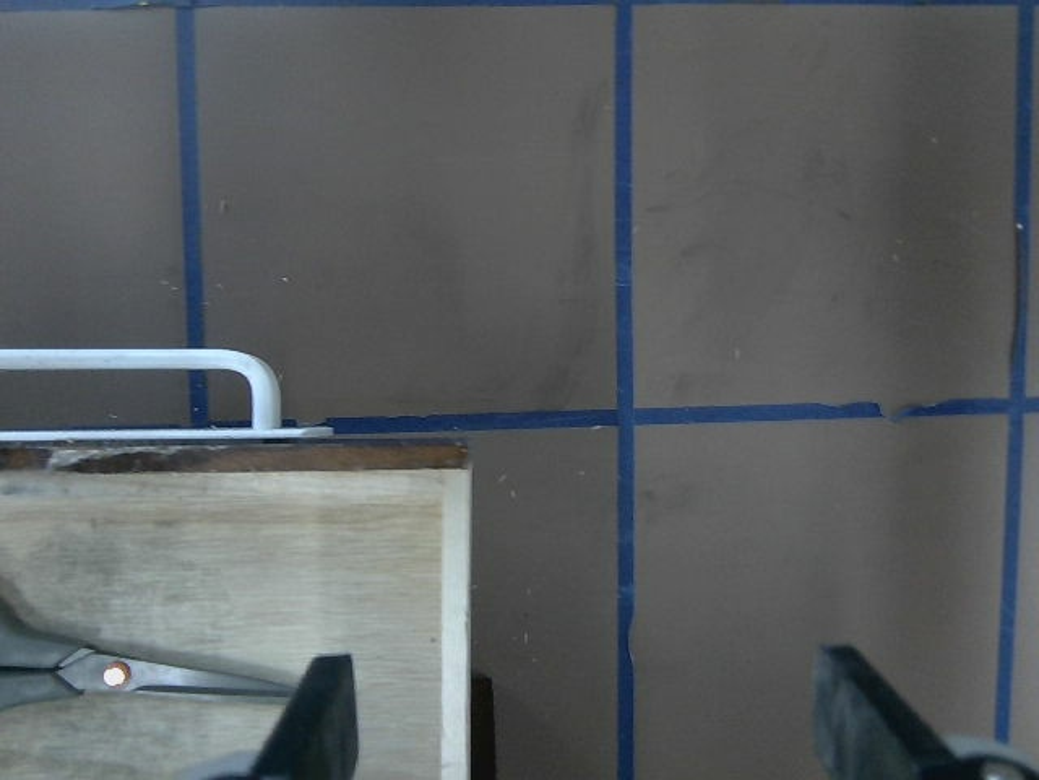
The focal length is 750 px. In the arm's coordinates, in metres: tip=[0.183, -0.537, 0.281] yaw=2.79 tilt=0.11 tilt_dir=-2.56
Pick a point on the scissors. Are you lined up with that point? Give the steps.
Scissors: at (44, 667)
Where the gripper would land: (517, 483)
Gap right in the picture ≈ -0.203 m
Gap up in the picture ≈ -0.053 m
Picture right, in the arm's axes = (cos(yaw), sin(yaw)) = (cos(2.79), sin(2.79)) = (-0.939, 0.344)
Picture up, in the arm's axes = (-sin(yaw), cos(yaw)) = (-0.344, -0.939)
Move = gap right × picture right + gap up × picture up = -0.203 × (-0.939, 0.344) + (-0.053) × (-0.344, -0.939) = (0.209, -0.020) m
New position = tip + move = (0.183, -0.537) + (0.209, -0.020) = (0.392, -0.557) m
Distance to move = √(0.209² + (-0.020)²) = 0.210 m
Lined up (within 0.02 m)? 0.210 ≥ 0.02, so no
